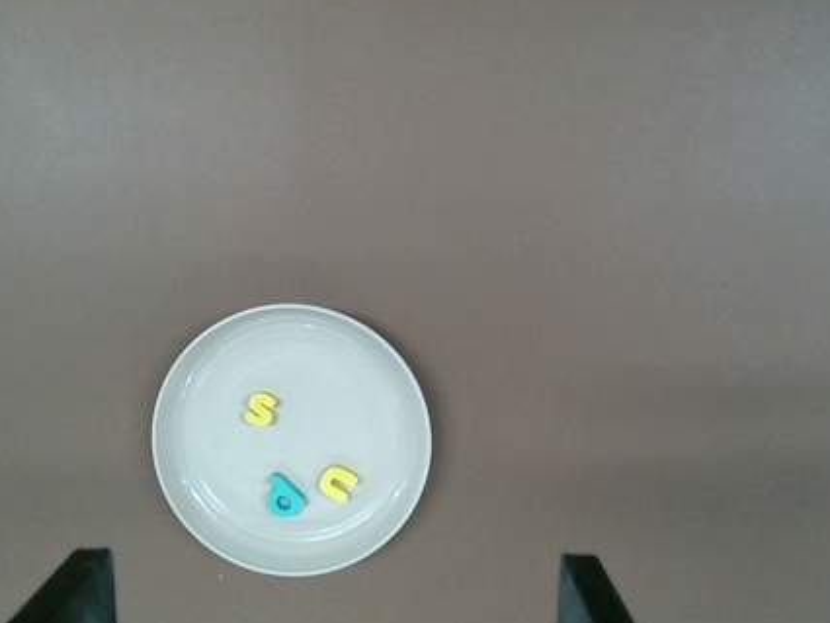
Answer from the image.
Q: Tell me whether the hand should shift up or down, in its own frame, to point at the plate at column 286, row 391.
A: Down.
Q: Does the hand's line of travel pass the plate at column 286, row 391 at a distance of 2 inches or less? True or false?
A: False.
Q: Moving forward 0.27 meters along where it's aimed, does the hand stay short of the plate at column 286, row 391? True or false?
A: True.
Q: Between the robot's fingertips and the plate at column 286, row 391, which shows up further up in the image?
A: The plate at column 286, row 391.
